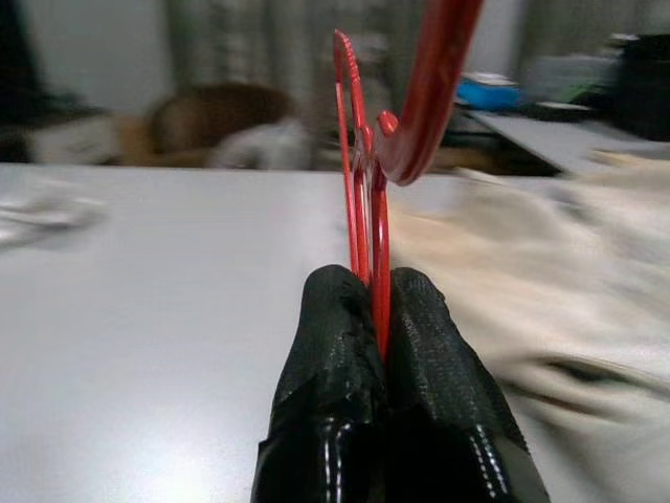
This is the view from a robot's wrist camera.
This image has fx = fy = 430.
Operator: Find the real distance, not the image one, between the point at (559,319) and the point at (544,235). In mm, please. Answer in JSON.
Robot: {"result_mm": 115}
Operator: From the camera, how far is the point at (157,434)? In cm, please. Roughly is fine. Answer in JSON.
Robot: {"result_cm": 29}
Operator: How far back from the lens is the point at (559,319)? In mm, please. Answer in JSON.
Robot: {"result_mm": 311}
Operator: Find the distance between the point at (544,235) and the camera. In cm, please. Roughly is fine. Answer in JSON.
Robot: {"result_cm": 40}
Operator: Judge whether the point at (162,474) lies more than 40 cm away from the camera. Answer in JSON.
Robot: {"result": false}
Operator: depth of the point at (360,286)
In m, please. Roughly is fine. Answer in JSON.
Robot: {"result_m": 0.08}
